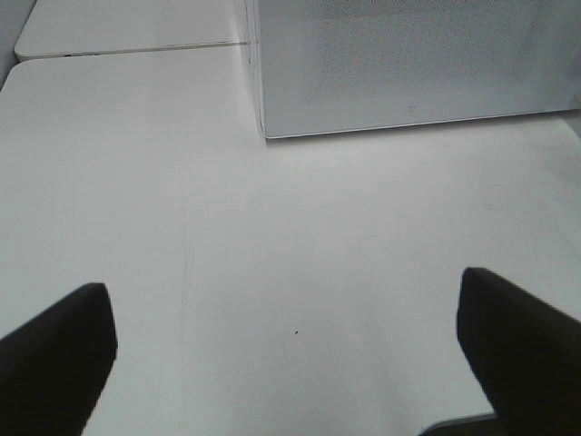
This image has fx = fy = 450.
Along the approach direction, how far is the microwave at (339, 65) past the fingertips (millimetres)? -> ~382 mm.
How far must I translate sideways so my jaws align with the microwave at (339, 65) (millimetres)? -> Right 59 mm.
